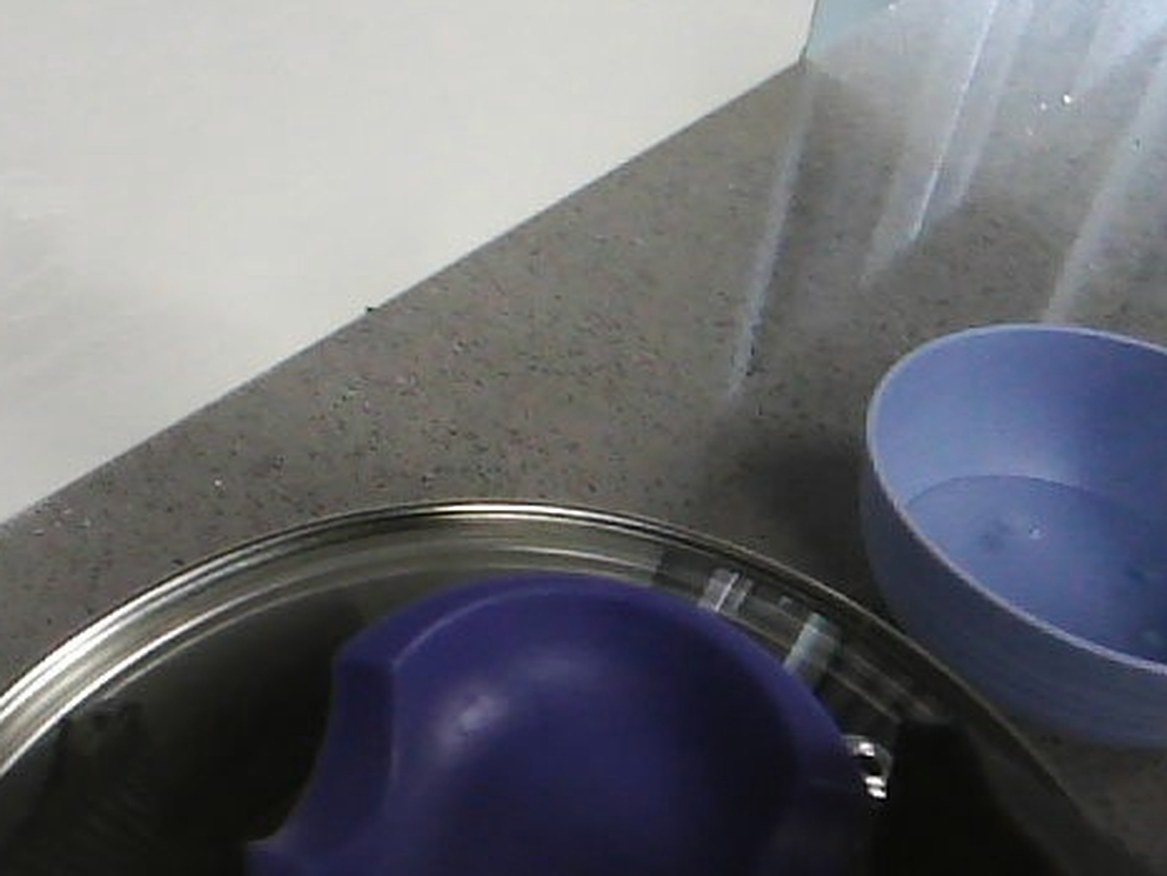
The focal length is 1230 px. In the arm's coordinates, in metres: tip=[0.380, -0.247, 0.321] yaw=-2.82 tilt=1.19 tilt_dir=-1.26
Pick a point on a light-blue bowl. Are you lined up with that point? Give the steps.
Light-blue bowl: pixel (1098, 514)
Spot straight below the gripper: (517, 864)
Error right in the picture: about 0.208 m
Error up in the picture: about 0.234 m
Picture right, in the arm's axes = (cos(yaw), sin(yaw)) = (cos(-2.82), sin(-2.82)) = (-0.949, -0.316)
Picture up, in the arm's axes = (-sin(yaw), cos(yaw)) = (0.316, -0.949)
Move = error right * picture right + error up * picture up = 0.208 * (-0.949, -0.316) + 0.234 * (0.316, -0.949) = (-0.123, -0.288) m
Goal = tip + move = (0.380, -0.247) + (-0.123, -0.288) = (0.257, -0.535) m
Length of the move = sqrt((-0.123)^2 + (-0.288)^2) = 0.313 m
Lined up (within 0.02 m)? 0.313 >= 0.02, so no
